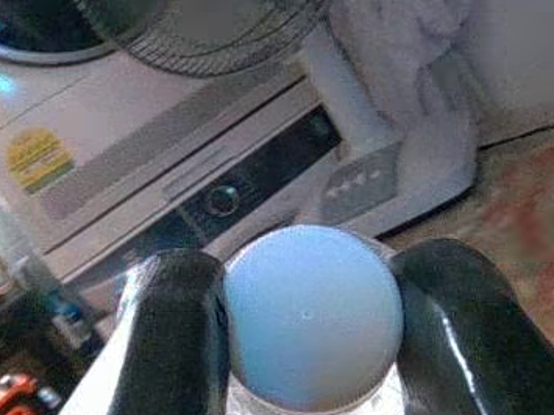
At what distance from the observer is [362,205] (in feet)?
2.165

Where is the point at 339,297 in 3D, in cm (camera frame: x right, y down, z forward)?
(0.9, 1.3, 9.2)

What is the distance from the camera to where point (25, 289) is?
994 millimetres

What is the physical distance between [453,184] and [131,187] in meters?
0.513

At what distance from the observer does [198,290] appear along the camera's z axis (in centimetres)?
8.6

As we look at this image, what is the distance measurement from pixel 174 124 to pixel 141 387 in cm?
92.2

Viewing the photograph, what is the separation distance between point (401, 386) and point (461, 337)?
2.4 cm

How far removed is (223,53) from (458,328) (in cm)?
63.7

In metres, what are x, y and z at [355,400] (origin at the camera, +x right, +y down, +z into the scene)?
(0.011, 0.027, 0.087)

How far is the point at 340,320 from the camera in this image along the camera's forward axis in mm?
90

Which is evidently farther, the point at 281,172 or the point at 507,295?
the point at 281,172

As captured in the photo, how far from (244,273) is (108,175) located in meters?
0.888

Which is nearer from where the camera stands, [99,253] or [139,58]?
[139,58]

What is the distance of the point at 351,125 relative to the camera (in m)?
0.761

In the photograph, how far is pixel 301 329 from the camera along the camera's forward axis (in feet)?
0.296

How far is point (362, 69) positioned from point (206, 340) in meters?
0.695

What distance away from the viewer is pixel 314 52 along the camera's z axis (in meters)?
0.713

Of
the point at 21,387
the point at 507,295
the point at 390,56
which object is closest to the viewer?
the point at 507,295

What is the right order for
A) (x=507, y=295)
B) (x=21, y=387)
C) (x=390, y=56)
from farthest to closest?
1. (x=390, y=56)
2. (x=21, y=387)
3. (x=507, y=295)

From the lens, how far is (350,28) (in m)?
0.702

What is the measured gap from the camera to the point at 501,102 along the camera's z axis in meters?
0.906

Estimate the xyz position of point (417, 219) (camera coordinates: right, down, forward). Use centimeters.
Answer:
(14.0, 1.2, 64.1)
